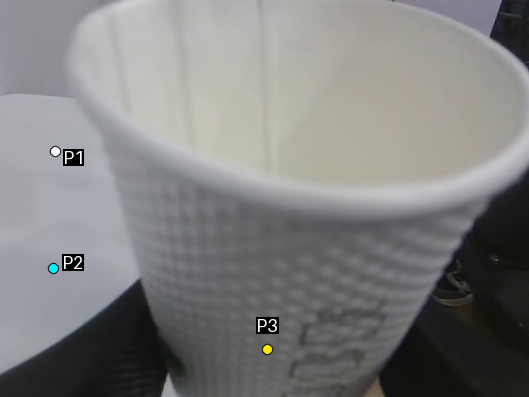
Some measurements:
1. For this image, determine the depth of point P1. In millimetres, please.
448 mm
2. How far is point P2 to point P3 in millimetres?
306 mm
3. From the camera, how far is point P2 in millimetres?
326 mm
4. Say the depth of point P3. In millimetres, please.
74 mm
